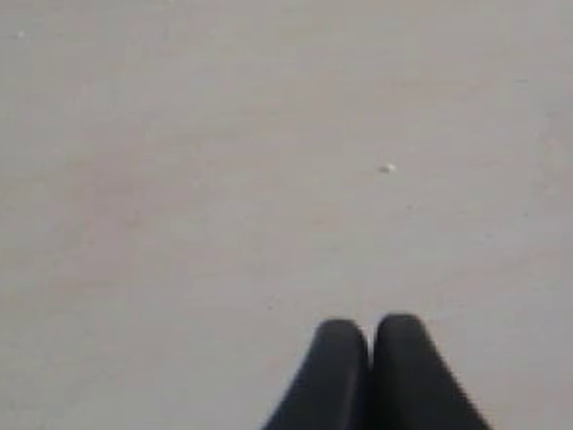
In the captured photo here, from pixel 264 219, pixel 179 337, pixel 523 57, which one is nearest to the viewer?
pixel 179 337

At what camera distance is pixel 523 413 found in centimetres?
32.0

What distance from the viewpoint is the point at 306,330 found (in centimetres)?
37.2

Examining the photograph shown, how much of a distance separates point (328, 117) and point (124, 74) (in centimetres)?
14.1

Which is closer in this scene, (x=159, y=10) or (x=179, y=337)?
(x=179, y=337)

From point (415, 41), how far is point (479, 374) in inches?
9.08

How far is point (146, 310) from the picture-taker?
40.2 cm

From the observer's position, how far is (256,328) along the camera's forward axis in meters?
0.380

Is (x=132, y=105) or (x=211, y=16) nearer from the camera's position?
(x=132, y=105)

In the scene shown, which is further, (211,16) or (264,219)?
(211,16)

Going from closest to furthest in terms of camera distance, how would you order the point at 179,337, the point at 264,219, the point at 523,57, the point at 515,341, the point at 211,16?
the point at 515,341
the point at 179,337
the point at 264,219
the point at 523,57
the point at 211,16

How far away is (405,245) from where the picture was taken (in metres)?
0.394

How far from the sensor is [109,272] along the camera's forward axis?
426 mm

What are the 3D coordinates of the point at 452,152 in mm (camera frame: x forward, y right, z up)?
(433, 76, 29)

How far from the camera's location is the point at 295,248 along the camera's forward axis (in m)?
0.408

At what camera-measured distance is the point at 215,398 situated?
0.359 m

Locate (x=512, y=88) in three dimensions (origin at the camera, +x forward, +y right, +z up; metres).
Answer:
(0.459, 0.111, 0.062)

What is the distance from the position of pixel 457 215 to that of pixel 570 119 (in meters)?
0.080

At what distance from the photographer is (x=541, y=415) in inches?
12.50

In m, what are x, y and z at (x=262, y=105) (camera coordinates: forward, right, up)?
(0.497, -0.013, 0.057)

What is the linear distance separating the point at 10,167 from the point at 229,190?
128 millimetres

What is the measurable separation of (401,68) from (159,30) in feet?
0.552

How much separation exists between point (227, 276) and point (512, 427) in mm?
140
